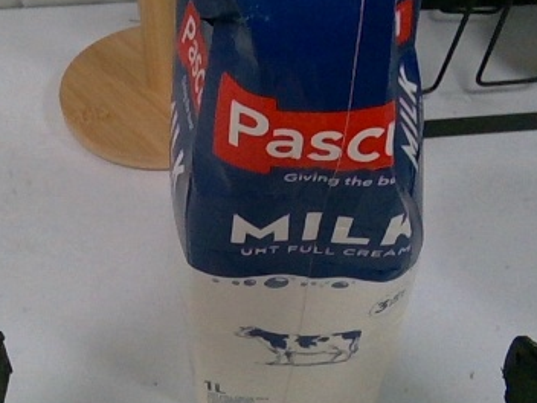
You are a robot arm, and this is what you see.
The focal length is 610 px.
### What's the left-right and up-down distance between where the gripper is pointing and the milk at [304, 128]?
Right: 0.011 metres, up: 0.028 metres.

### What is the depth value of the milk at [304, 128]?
About 0.108 metres.

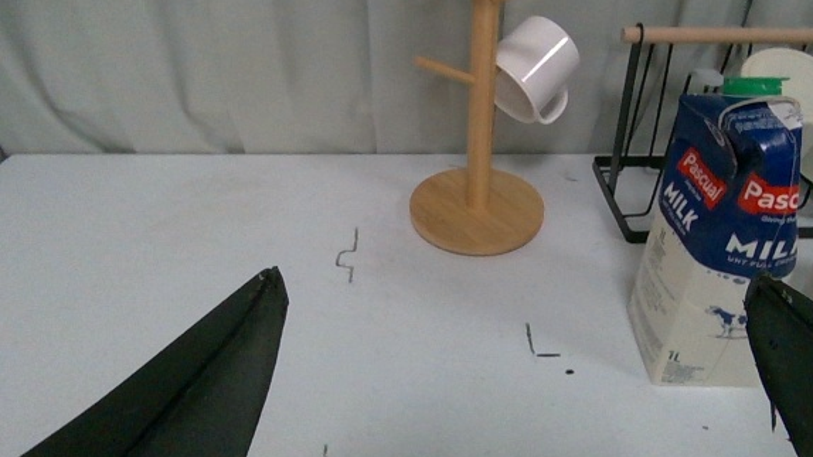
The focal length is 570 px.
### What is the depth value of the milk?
About 0.304 metres.

